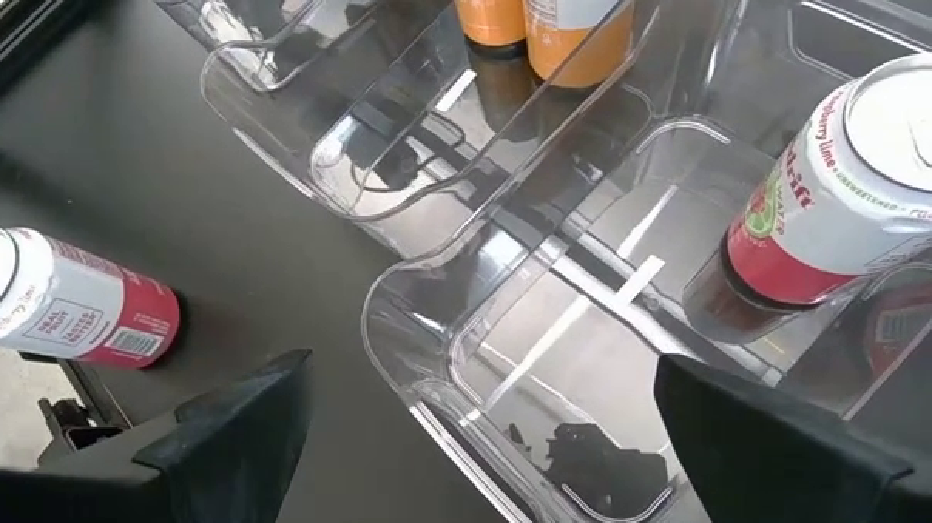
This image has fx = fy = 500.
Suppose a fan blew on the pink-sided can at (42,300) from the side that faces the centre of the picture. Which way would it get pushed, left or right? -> Left.
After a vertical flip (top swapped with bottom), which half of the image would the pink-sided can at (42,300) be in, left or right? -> Left.
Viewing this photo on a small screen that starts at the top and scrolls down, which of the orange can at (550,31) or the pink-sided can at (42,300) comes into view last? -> The pink-sided can.
